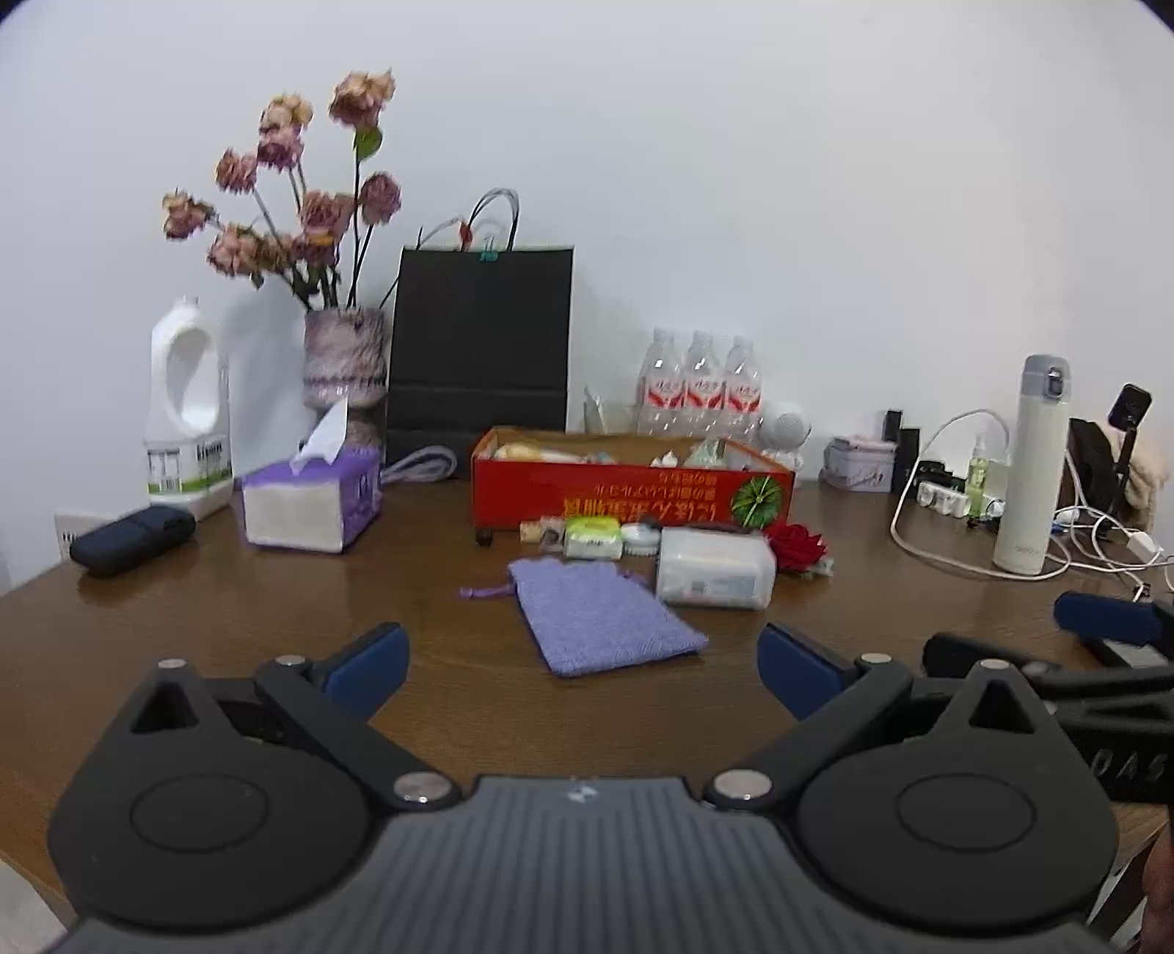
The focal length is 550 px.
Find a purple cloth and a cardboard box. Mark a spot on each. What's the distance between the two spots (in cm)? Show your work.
Purple cloth: at (593, 621), depth ≈ 34.4 cm
Cardboard box: at (511, 492), depth ≈ 52.2 cm
Difference across the image ≈ 11.2 cm
Depth difference = 52.2 − 34.4 = 17.8 cm
Straight-line distance = √(difference across the image² + depth difference²) = √(11.2² + 17.8²) = 21.0 cm
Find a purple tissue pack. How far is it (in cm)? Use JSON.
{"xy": [315, 508], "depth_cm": 42.6}
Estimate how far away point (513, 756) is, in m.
0.225
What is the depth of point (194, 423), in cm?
48.3
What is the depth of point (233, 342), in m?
0.803
